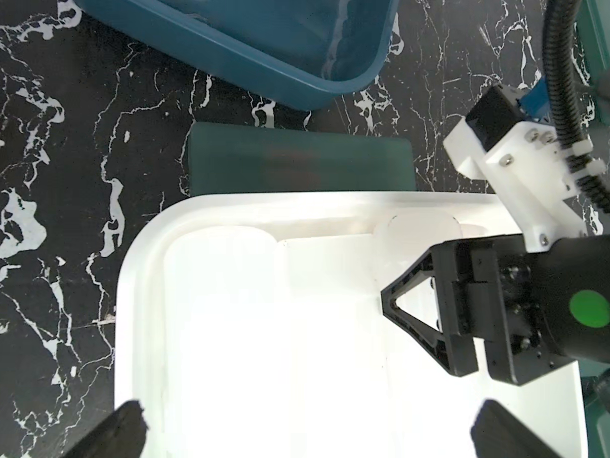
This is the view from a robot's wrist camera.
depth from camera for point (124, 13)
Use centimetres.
21.5 cm.
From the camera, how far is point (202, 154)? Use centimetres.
24.5 cm.
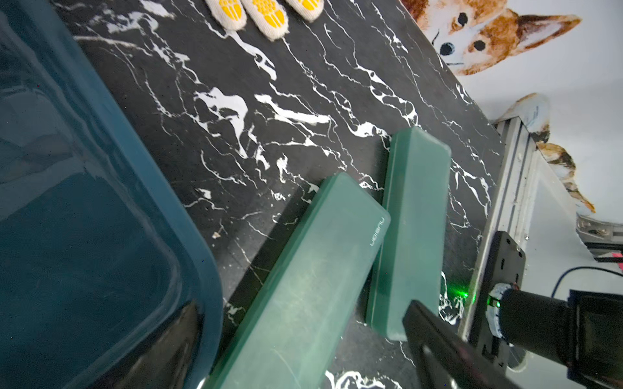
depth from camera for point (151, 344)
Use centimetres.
6.9 cm.
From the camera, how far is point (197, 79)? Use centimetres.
16.6 cm.
